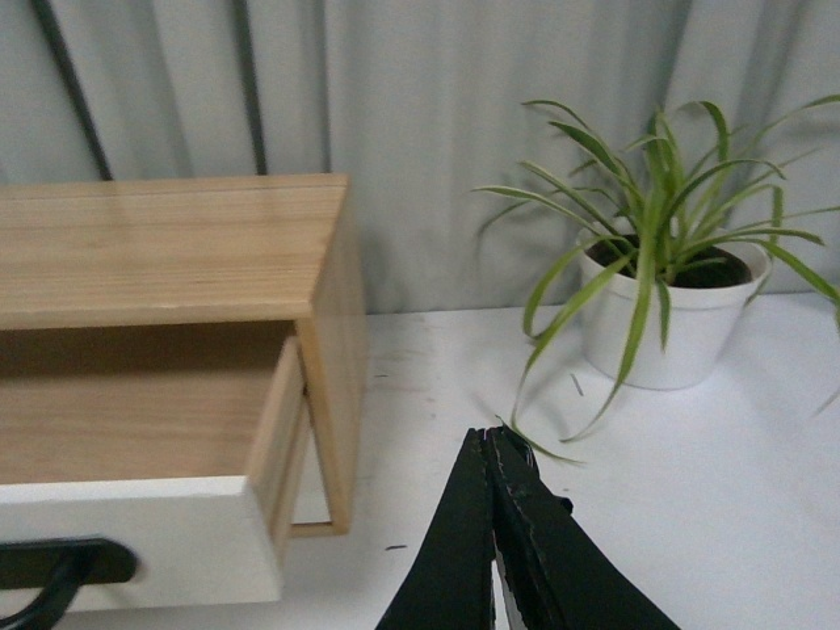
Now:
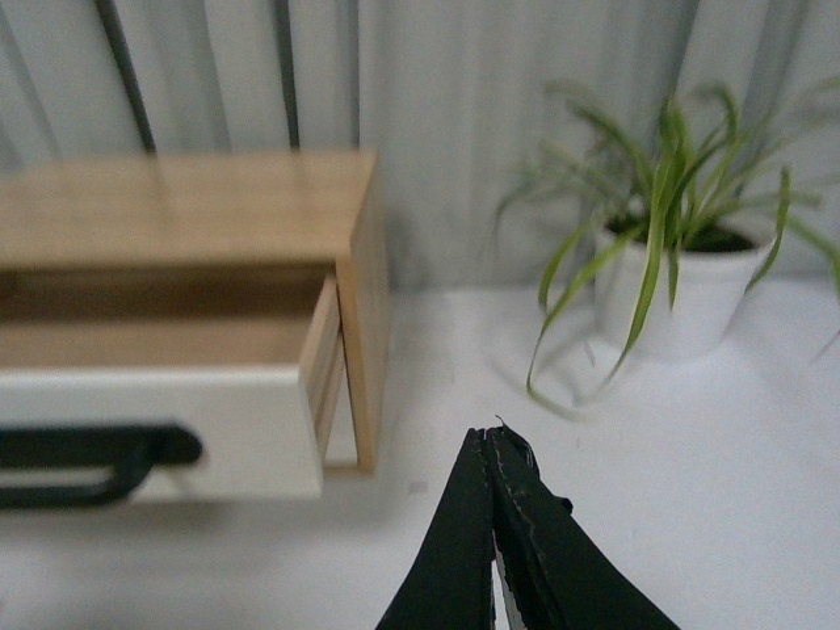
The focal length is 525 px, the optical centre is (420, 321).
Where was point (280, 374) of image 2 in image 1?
[223, 484]
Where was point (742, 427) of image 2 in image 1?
[737, 466]
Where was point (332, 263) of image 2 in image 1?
[293, 322]
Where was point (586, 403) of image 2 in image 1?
[573, 439]
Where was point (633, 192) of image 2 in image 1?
[621, 213]
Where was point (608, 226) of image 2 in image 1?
[595, 250]
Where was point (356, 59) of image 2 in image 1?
[325, 75]
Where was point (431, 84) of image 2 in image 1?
[406, 100]
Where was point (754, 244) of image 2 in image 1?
[746, 270]
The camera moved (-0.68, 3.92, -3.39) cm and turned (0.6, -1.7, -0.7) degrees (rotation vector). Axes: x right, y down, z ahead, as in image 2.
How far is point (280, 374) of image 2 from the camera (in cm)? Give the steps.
Same point in image 1: (223, 484)
Lens distortion: small
With the camera's turn undone = (223, 484) rotated by (-0.6, 1.7, 0.7) degrees = (238, 486)
Parallax in y = 486 − 374 = 112 px
Pixels from centre = 486 − 321 = 165 px
Depth = (focal length × move down − pixels from centre × move ahead) / parallax = (525 × 3.92 − 165 × (-3.39)) / 112 = (2058 − (-559.35)) / 112 = 2617.35 / 112 = 23.4 cm
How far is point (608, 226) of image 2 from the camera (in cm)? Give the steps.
Same point in image 1: (595, 250)
Lens distortion: small
With the camera's turn undone = (595, 250) rotated by (-0.6, 1.7, 0.7) degrees = (613, 257)
Parallax in y = 257 − 226 = 31 px
Pixels from centre = 257 − 321 = -64 px
Depth = (focal length × move down − pixels from centre × move ahead) / parallax = (525 × 3.92 − (-64) × (-3.39)) / 31 = (2058 − 216.96) / 31 = 1841.04 / 31 = 59.4 cm
